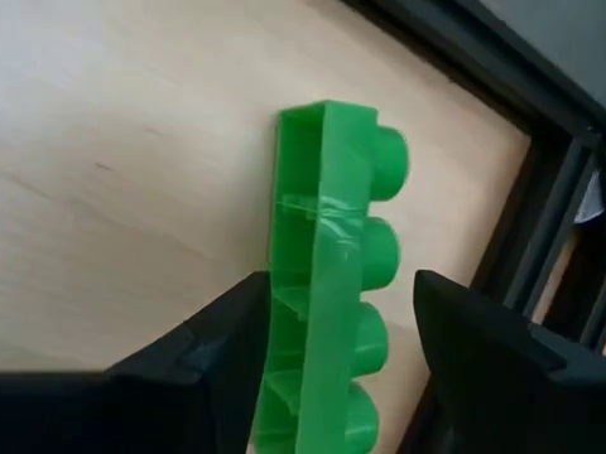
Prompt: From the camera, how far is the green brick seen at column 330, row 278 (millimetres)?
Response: 114 millimetres.

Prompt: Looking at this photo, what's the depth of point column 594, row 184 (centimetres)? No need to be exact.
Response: 18 centimetres.

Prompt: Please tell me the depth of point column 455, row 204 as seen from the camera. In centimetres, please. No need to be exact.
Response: 17 centimetres.

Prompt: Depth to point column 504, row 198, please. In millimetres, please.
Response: 185 millimetres.

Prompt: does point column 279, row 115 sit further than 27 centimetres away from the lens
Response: No.

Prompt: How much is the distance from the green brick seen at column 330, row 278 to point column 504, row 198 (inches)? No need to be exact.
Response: 4 inches.

